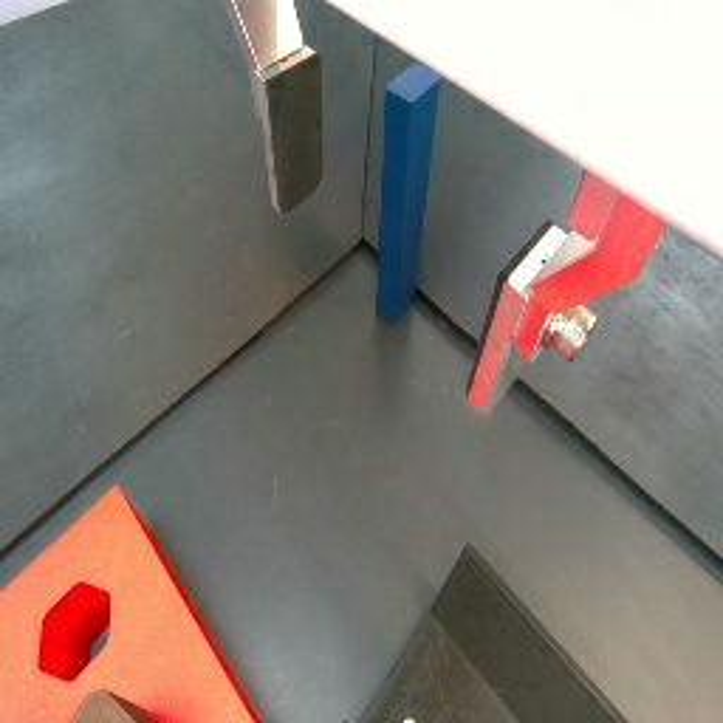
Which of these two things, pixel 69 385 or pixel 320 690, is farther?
pixel 69 385

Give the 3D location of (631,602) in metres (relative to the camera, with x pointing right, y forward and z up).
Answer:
(0.174, 0.273, -0.112)

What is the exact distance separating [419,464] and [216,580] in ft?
0.487

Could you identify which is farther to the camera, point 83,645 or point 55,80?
point 55,80

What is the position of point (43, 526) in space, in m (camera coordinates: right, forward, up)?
(-0.208, 0.295, -0.082)

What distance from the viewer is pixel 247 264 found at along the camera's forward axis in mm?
358

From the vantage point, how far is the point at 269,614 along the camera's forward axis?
0.271 metres

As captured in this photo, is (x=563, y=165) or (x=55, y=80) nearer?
(x=55, y=80)

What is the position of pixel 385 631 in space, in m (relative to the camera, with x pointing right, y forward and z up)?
(0.020, 0.266, -0.121)

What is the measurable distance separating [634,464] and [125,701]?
313 millimetres

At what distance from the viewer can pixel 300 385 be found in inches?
13.76

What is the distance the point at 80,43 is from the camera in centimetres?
29.3

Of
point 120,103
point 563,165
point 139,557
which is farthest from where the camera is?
point 563,165

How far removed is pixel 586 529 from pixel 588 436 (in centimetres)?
5.0

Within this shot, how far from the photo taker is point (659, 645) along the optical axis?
0.262 meters

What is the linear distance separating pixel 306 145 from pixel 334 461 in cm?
19.3

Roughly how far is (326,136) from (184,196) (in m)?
0.131

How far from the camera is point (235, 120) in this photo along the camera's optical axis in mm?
348

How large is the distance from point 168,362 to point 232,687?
0.186 meters

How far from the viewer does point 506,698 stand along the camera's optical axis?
0.791 ft

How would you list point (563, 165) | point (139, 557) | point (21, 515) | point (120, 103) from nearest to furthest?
point (139, 557), point (21, 515), point (120, 103), point (563, 165)

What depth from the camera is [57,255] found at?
0.290m

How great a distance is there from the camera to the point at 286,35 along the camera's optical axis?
0.476 feet
